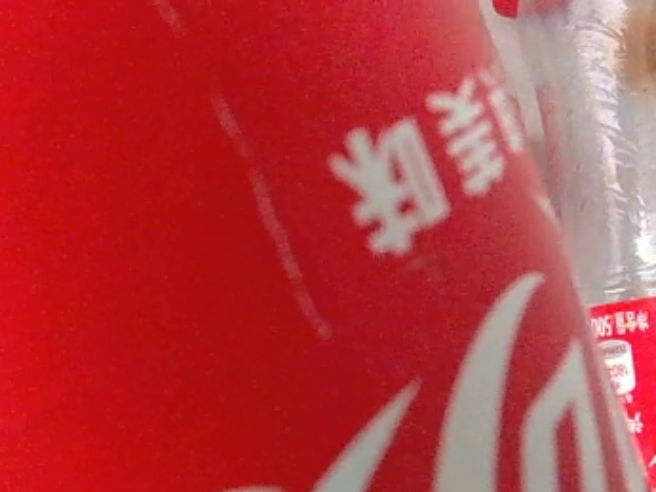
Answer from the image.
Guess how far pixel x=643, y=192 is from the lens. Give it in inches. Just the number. 7.7
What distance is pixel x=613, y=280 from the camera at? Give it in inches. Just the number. 7.5
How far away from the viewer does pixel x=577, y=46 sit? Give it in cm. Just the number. 21.7
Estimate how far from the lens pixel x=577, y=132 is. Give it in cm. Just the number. 21.3
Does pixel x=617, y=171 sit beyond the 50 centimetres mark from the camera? Nope.
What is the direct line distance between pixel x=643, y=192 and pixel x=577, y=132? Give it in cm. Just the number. 2.8
